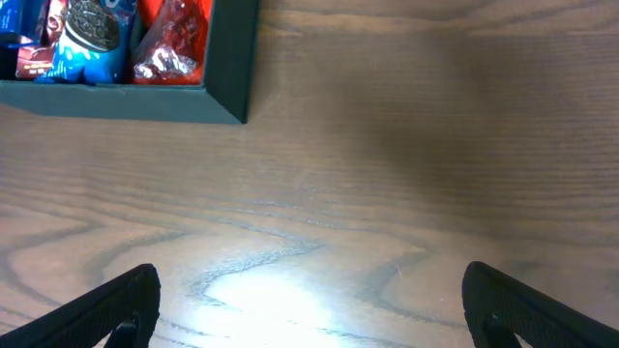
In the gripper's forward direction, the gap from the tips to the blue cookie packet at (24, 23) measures 7 in.
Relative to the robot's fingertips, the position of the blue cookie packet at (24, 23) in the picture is higher.
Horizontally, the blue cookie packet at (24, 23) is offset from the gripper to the left.
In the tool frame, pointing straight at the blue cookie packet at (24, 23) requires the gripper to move up.
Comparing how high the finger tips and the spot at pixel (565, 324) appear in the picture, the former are higher.
